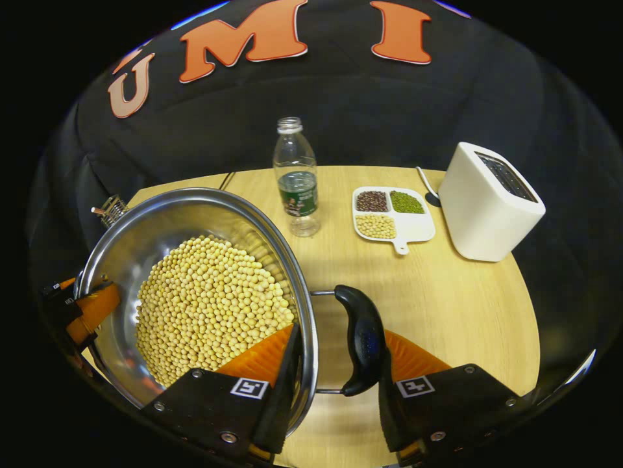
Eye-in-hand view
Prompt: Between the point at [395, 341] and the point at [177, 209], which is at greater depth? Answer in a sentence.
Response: The point at [177, 209] lies farther out.

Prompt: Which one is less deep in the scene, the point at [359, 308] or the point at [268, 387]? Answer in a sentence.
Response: The point at [268, 387] is nearer the lens.

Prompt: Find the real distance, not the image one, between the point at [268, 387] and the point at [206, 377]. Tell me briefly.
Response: Close to 1.1 inches.

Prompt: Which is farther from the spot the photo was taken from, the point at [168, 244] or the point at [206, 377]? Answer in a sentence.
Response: That's the point at [168, 244].

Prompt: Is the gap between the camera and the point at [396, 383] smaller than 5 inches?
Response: yes

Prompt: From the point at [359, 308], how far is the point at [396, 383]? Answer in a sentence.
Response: It comes to 2.3 inches.

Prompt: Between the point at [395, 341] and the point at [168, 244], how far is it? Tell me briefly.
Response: Around 9.3 inches.

